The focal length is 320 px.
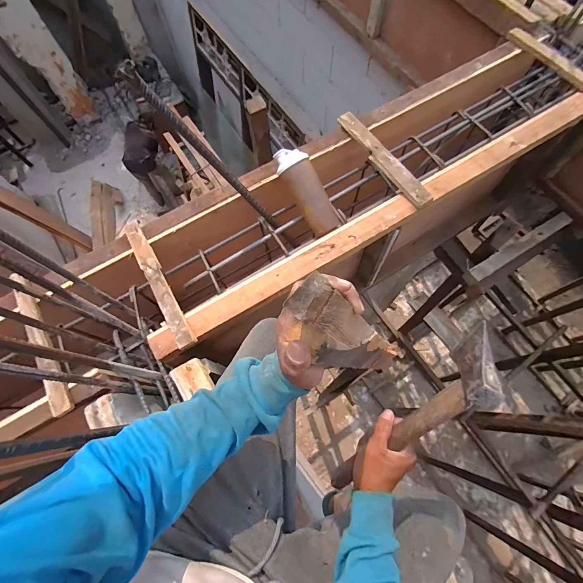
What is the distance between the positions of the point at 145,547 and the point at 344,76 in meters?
2.267

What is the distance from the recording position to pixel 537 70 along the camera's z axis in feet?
3.293

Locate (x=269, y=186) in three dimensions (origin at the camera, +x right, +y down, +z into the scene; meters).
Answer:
(-0.054, -0.258, 0.780)

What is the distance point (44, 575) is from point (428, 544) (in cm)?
52.0

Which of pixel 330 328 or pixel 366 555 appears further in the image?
pixel 366 555

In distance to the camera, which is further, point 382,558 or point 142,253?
point 142,253

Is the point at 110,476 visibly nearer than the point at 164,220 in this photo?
Yes

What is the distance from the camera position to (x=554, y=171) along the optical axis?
3.522ft

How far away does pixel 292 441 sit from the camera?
542 millimetres

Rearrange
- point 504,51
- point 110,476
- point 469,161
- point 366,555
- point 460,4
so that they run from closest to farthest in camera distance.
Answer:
point 110,476 < point 366,555 < point 469,161 < point 504,51 < point 460,4

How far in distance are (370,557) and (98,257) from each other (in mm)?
746

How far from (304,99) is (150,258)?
207.6 centimetres

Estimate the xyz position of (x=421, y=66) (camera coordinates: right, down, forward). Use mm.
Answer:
(545, -943, 1340)

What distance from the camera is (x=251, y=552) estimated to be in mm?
422

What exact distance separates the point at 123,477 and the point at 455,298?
7.678ft

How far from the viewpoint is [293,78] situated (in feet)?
7.518

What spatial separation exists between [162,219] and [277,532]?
665 mm

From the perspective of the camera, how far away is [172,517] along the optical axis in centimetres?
34.7

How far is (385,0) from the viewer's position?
1.331 m

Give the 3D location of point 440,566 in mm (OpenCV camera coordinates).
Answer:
(235, 433, 503)

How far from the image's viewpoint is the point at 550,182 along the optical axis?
1.085 meters

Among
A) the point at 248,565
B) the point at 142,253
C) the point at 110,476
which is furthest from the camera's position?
the point at 142,253

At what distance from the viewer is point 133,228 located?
2.396ft
